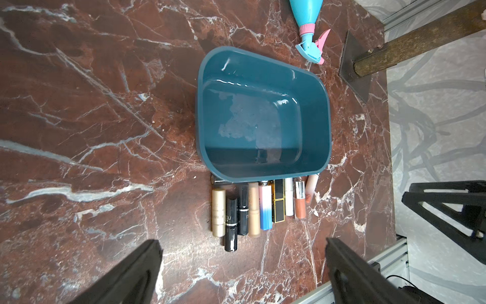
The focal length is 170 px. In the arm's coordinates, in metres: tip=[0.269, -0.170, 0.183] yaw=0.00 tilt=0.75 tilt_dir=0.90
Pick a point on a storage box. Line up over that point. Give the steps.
Storage box: at (312, 118)
Going straight down, the gripper lands at: (181, 198)
Offset right in the image: about 0.248 m
Offset up in the image: about 0.134 m
Image right, in the arm's axes = (cos(yaw), sin(yaw)) = (cos(0.00), sin(0.00)) = (1.000, 0.000)
Image up, in the arm's axes = (-sin(yaw), cos(yaw)) = (0.000, 1.000)
Move = offset right * image right + offset up * image up = 0.248 * (1.000, 0.000) + 0.134 * (0.000, 1.000) = (0.248, 0.134) m
Target = tip + move = (0.269, -0.170) + (0.248, 0.134) = (0.517, -0.036) m
Length of the move = sqrt(0.248^2 + 0.134^2) = 0.282 m
Lined up before moving (within 0.02 m)? 0.282 >= 0.02, so no
